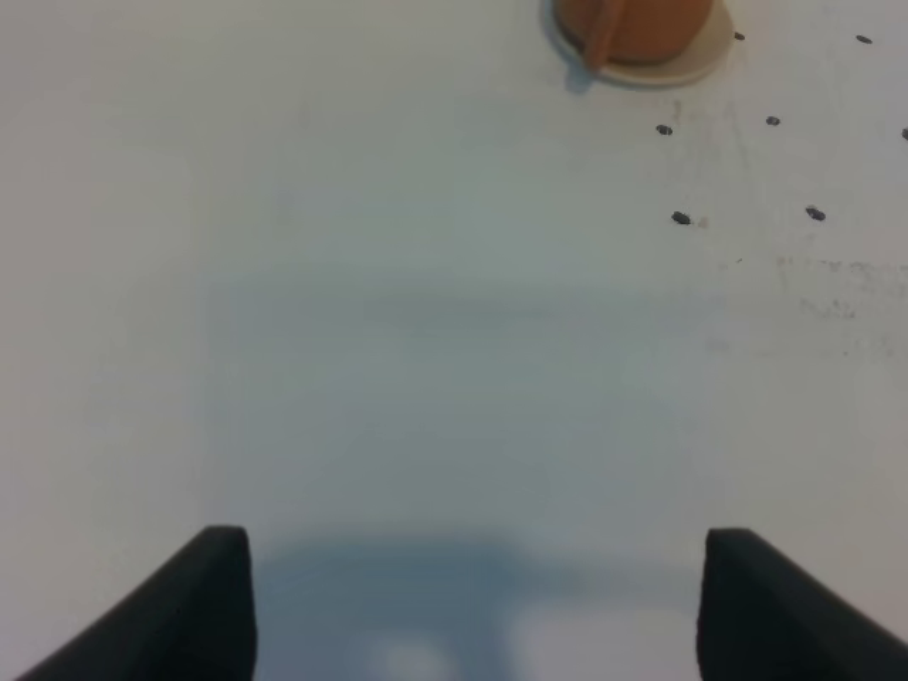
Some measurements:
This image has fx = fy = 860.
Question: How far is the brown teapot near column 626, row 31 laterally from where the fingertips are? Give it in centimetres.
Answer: About 8.6 cm to the right, I think.

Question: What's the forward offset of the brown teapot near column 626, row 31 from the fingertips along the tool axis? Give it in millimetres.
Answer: 386 mm forward.

